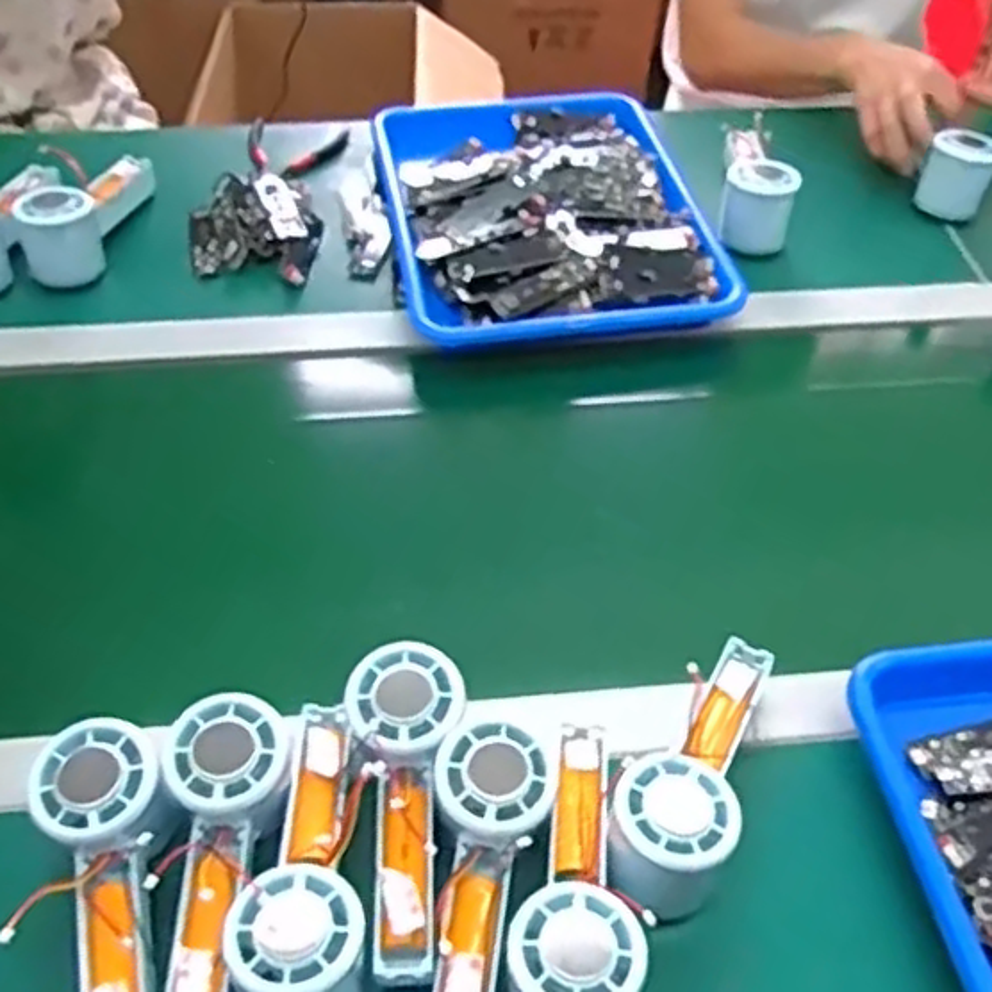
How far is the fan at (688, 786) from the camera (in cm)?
52.5
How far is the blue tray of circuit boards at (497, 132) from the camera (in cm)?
86.9
